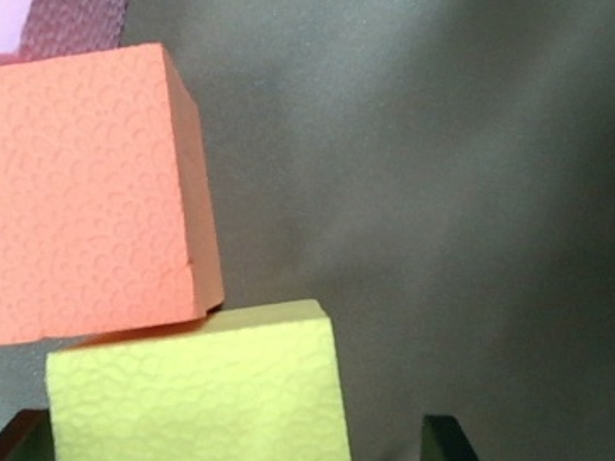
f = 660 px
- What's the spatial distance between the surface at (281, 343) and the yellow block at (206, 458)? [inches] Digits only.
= 1.1
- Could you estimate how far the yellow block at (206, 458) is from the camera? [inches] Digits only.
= 5.2
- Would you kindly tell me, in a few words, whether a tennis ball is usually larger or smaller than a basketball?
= Smaller than a basketball
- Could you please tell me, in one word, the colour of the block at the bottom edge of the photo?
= Yellow
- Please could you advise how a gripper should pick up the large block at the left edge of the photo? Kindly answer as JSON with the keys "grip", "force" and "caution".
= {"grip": "hold it by two opposite sides", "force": "gentle", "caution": "avoid squeezing hard enough to dent it or knocking the neighbouring block"}
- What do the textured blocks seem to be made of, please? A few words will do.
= Soft, textured foam
